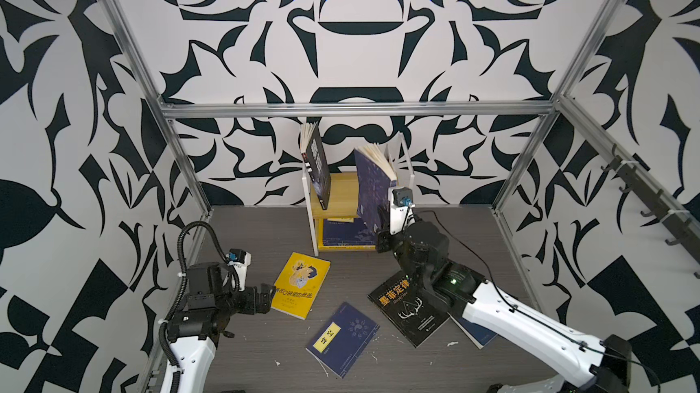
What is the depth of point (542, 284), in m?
1.03
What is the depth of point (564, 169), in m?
0.93
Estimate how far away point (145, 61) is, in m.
0.86
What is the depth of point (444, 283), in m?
0.53
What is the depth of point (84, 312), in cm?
65.9
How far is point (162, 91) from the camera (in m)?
0.93
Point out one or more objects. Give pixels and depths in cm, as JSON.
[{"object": "aluminium frame", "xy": [172, 111], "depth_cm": 95.1}, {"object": "black hook rail", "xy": [635, 182], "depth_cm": 66.4}]
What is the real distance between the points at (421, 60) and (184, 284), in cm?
83.4
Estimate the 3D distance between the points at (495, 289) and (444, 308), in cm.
8.6
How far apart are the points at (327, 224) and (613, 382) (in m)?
0.82
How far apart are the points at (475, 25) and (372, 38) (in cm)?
27.2
